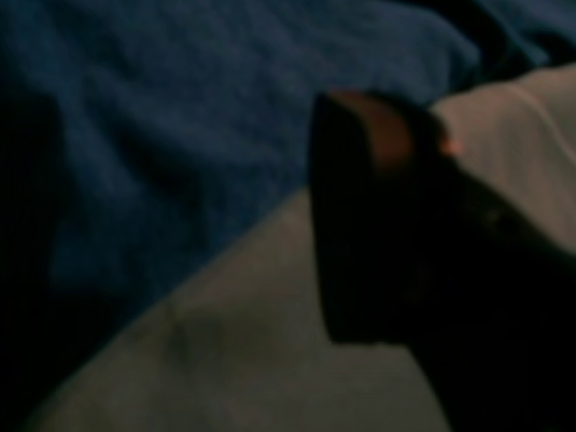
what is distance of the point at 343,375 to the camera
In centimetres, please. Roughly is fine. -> Somewhere near 16 centimetres.
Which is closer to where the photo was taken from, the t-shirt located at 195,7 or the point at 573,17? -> The t-shirt located at 195,7 sits closer.
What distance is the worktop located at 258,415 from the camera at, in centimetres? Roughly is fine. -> It's about 15 centimetres away.
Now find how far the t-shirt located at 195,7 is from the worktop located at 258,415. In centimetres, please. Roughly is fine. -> 10 centimetres or so.
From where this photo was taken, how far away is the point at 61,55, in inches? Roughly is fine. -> About 5 inches from the camera.
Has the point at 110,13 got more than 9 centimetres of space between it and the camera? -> yes
